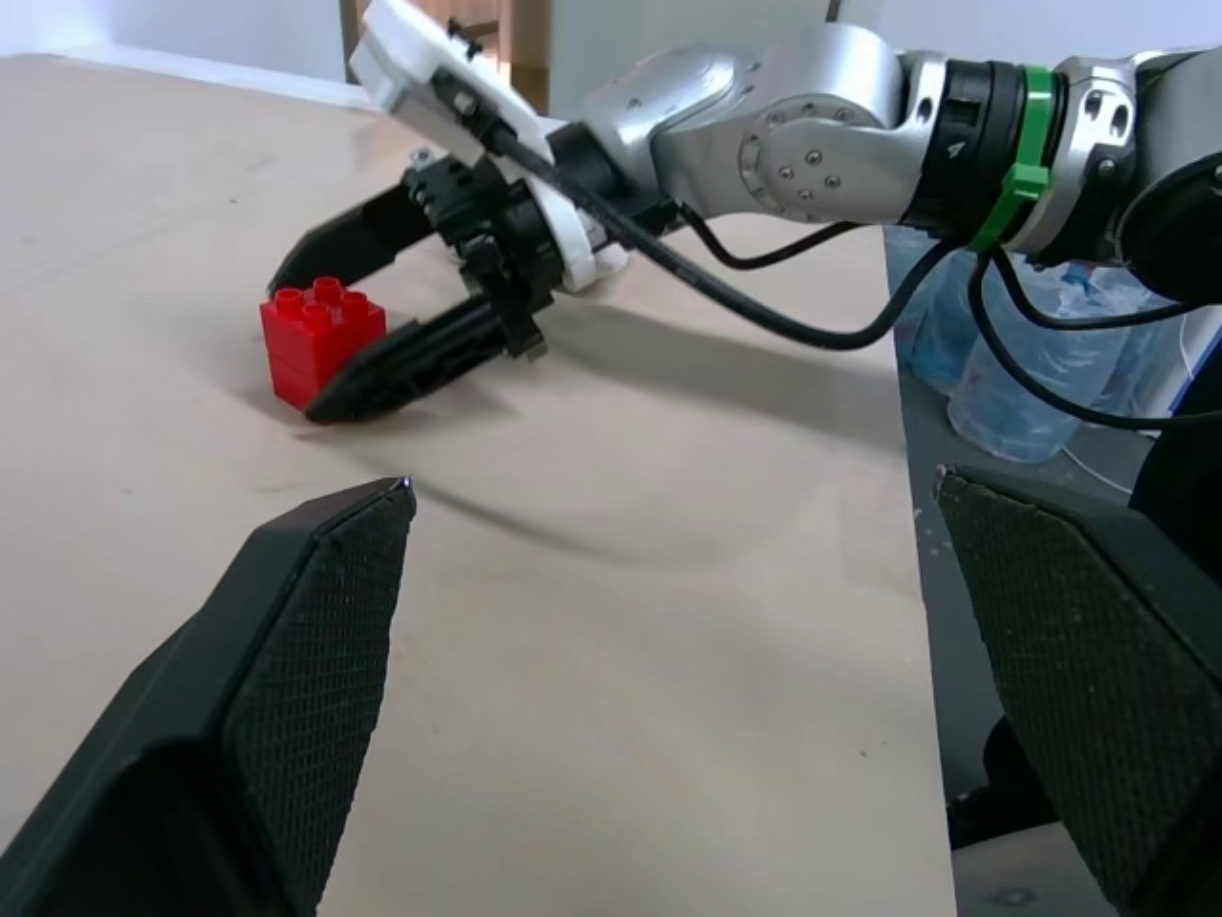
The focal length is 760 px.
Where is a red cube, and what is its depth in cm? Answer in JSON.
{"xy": [321, 344], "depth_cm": 24.3}
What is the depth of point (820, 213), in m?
0.274
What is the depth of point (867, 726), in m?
0.192
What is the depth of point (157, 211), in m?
0.414
